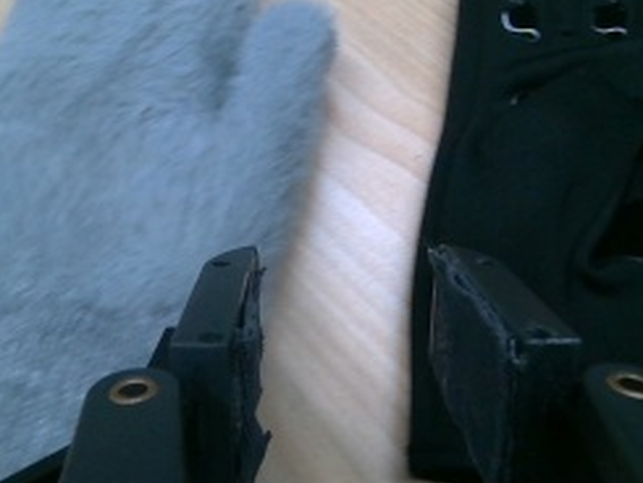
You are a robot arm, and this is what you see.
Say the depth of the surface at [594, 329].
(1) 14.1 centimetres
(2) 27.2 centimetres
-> 1
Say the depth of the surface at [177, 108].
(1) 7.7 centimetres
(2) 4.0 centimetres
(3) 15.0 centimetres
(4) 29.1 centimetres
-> 3
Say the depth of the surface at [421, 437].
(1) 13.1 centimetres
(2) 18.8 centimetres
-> 1
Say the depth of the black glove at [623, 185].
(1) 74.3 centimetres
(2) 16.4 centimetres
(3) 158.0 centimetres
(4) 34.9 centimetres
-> 2
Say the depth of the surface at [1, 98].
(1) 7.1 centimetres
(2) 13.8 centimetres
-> 2
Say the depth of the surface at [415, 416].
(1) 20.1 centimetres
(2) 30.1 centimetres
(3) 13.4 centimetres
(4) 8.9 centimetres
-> 3
